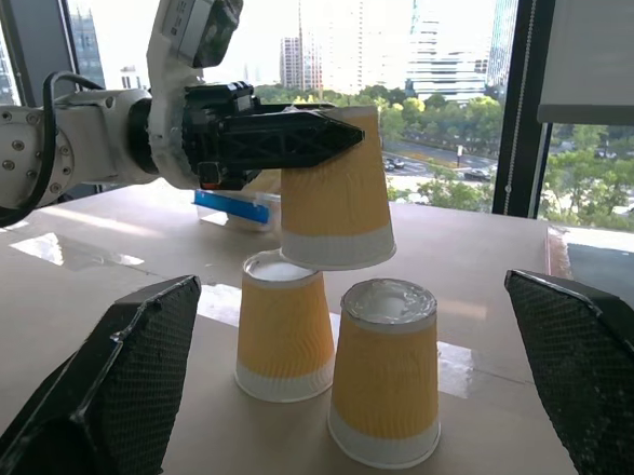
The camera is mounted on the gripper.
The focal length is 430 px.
What depth does the camera see pixel (552, 309) at? Reply in plain English.
From where the picture was taken, pixel (552, 309) is about 8.2 cm away.
Can you tell how far pixel (107, 372) is from the camera? Reply in plain English.
The range from the camera to pixel (107, 372) is 6.1 cm.
Give the depth of pixel (181, 159) relative to the camera. Reply in plain English.
Pixel (181, 159) is at a depth of 24.7 cm.
